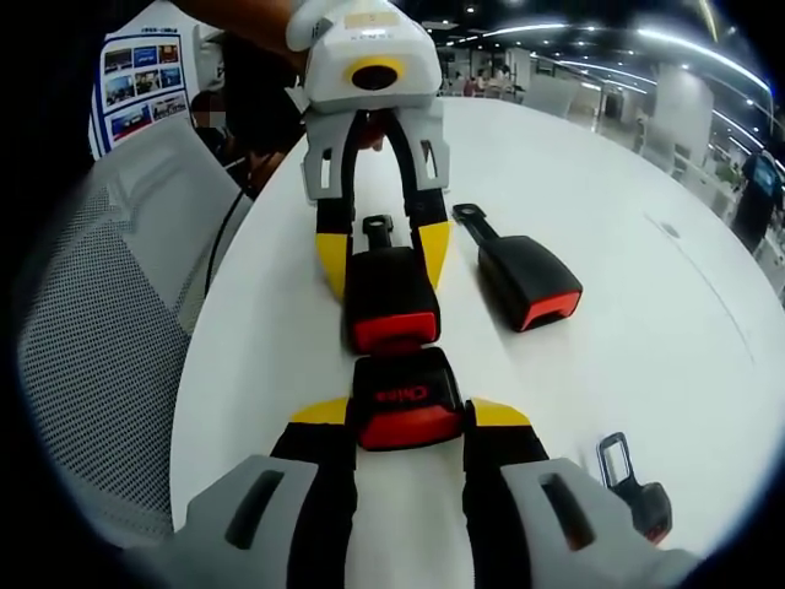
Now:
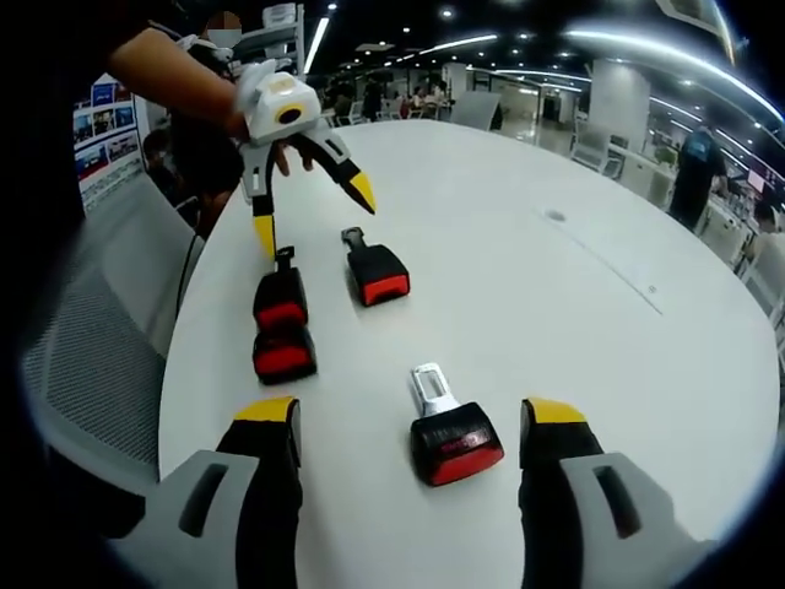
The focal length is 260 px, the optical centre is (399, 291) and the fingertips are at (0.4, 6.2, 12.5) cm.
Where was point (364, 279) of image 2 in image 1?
[526, 292]
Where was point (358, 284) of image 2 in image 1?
[517, 298]
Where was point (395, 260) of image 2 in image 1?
[561, 267]
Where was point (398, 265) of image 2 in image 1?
[568, 276]
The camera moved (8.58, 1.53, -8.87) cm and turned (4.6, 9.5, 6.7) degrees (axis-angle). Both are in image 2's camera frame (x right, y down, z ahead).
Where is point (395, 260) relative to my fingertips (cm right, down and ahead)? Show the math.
In image 1: (561, 267)
Lens distortion: too large to triangulate
Depth by eye: about 25.7 cm
Right of the camera = (x - centre x) * depth / focal length = (395 - 399) * 25.7 / 260 = -0.4 cm
Down from the camera = (y - centre y) * depth / focal length = (260 - 291) * 25.7 / 260 = -3.1 cm
Offset = (right, down, depth) - fingertips = (-0.4, -3.1, 25.7) - (0.4, 6.2, 12.5) = (-0.8, -9.3, 13.2) cm
If I closed now, would that point be between the fingertips? no
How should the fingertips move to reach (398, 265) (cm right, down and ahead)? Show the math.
In image 1: (568, 276)
Lens distortion: too large to triangulate
Depth by eye: about 25.1 cm
Right of the camera = (x - centre x) * depth / focal length = (398 - 399) * 25.1 / 260 = -0.1 cm
Down from the camera = (y - centre y) * depth / focal length = (265 - 291) * 25.1 / 260 = -2.5 cm
Offset = (right, down, depth) - fingertips = (-0.1, -2.5, 25.1) - (0.4, 6.2, 12.5) = (-0.5, -8.7, 12.6) cm
If I closed now, would that point be between the fingertips? no
